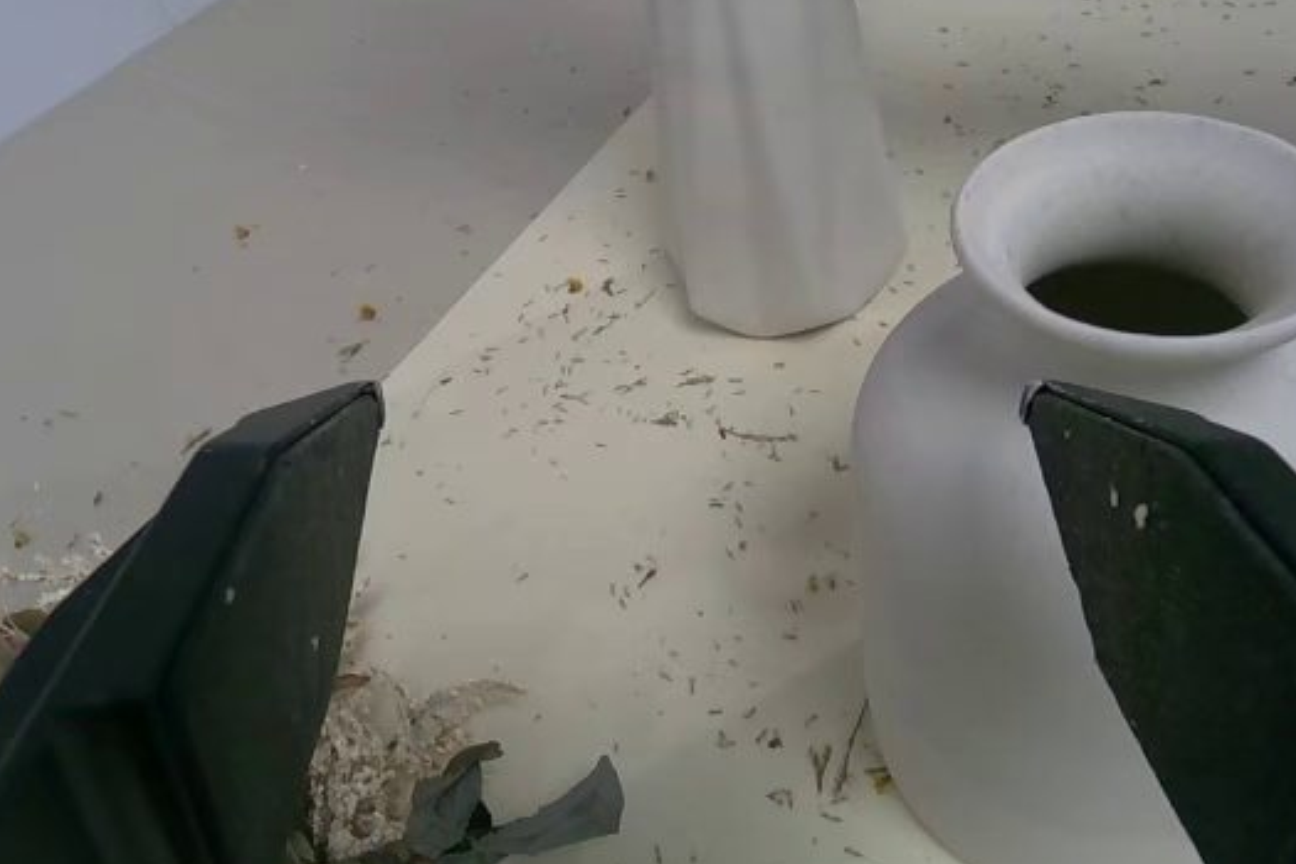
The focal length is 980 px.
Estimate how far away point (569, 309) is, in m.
0.34
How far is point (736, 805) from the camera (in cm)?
20.7
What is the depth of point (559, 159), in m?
0.41
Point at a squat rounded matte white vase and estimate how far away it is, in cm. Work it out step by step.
Location: (781, 206)
Edges: (654, 96), (862, 52)
Span in pixels = √((862 − 654)² + (96 − 52)²) = 213 px
Physical span ≈ 5.7 cm
Depth = focal length × physical span ÷ span in pixels = 980 × 5.7 ÷ 213 = 26.2 cm
